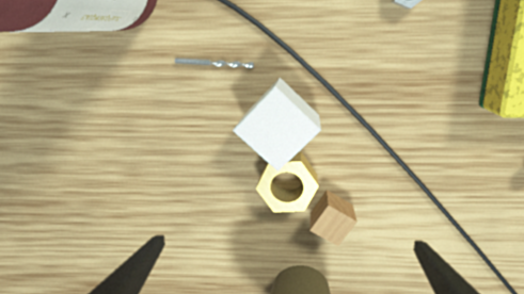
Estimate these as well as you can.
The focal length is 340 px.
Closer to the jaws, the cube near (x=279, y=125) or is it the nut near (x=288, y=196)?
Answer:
the cube
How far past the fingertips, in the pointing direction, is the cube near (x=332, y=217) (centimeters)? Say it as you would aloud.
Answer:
thirteen centimetres
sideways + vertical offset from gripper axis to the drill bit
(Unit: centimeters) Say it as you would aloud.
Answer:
left by six centimetres; up by five centimetres
